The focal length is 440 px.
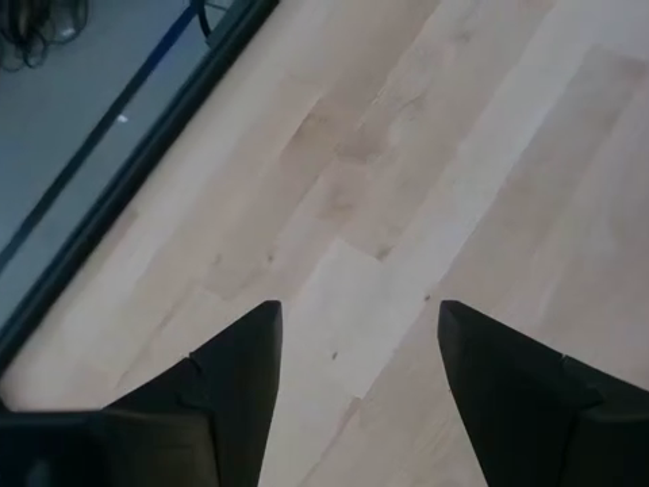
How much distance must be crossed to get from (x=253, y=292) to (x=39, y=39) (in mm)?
2167

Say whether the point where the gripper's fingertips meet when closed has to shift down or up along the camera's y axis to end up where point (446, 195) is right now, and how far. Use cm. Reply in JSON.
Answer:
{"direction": "up", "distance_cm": 6.0}

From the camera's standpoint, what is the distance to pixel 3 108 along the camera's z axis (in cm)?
185.9

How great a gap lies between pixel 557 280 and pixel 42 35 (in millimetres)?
2346

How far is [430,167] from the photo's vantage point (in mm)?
372

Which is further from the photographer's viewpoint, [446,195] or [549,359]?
[446,195]

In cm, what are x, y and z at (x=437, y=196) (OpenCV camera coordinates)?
(9.4, -3.8, 36.3)

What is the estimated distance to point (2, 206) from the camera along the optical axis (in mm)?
1695

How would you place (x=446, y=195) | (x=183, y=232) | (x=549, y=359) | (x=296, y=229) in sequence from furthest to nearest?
(x=183, y=232) → (x=296, y=229) → (x=446, y=195) → (x=549, y=359)

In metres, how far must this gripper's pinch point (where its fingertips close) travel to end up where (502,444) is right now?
0.042

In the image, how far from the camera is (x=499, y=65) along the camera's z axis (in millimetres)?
383

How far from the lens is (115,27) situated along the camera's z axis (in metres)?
1.809

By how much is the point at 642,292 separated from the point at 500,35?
24.6 centimetres

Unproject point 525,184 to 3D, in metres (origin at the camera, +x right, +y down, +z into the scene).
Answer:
(0.160, -0.047, 0.347)

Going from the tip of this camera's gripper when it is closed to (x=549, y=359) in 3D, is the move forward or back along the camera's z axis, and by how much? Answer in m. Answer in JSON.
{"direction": "back", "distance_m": 0.037}

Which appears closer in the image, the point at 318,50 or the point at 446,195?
the point at 446,195

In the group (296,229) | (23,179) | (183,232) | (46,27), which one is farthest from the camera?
(46,27)

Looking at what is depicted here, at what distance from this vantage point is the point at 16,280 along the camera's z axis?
5.127 feet

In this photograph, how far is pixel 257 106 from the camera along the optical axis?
437 mm

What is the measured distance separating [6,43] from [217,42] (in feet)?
7.033

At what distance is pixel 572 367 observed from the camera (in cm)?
7.0

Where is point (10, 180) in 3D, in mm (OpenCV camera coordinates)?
(-1246, -249, 1721)

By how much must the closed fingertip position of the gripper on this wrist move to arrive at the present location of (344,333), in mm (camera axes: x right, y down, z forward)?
(6, 52, 240)

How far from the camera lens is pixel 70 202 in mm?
1601

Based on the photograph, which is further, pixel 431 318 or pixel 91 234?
pixel 91 234

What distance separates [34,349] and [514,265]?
0.447 metres

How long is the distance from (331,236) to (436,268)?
91 millimetres
